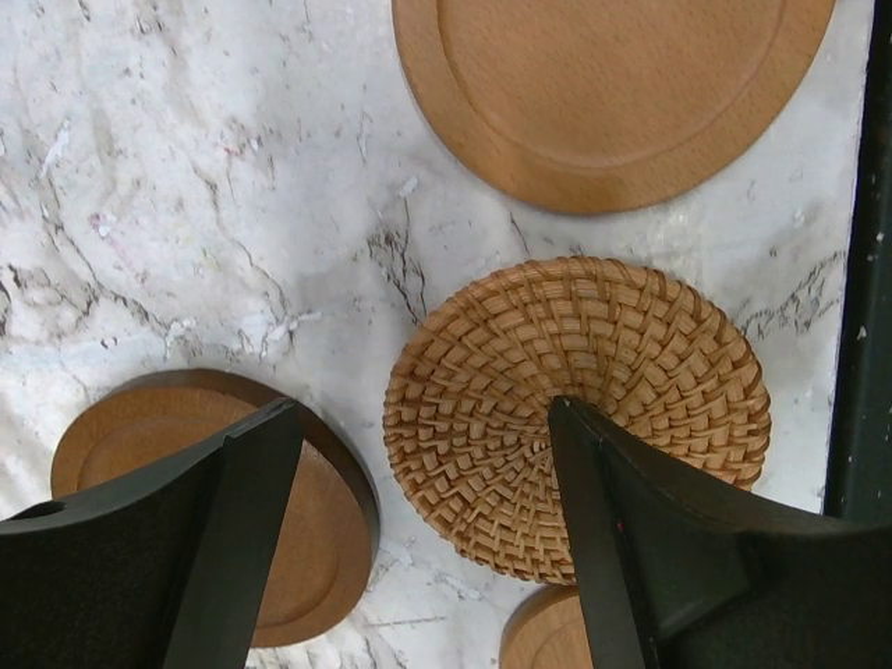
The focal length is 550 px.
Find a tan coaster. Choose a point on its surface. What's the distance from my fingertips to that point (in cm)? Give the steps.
Where the fingertips would meet: pixel (424, 410), depth ≈ 14.9 cm
Tan coaster: pixel (608, 333), depth ≈ 13.8 cm
Ahead = object depth - fingertip depth = 13.8 - 14.9 = -1.1 cm
Right of the fingertips ≈ 4.7 cm
Down from the fingertips ≈ -2.0 cm
Distance = √(ahead² + right² + down²) = √((-1.1)² + 4.7² + (-2.0)²) = 5.2 cm
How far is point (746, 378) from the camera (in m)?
0.14
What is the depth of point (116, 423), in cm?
16.5
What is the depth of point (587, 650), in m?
0.19
